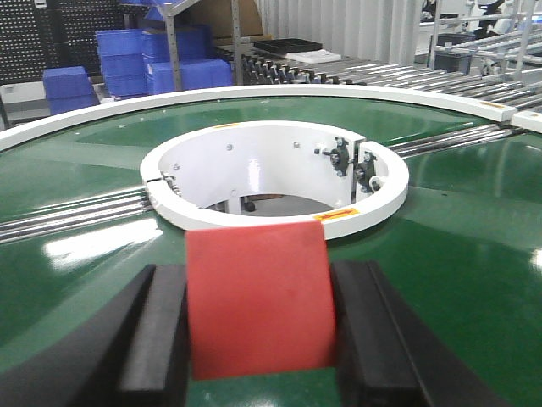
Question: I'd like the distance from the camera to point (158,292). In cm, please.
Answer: Approx. 10.6 cm.

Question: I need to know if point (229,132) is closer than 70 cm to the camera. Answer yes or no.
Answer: No.

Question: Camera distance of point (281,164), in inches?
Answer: Approx. 49.9 in.

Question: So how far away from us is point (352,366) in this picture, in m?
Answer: Approx. 0.086 m.

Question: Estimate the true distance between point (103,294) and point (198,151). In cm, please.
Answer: Approx. 62.4 cm.

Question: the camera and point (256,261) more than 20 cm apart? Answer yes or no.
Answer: No.

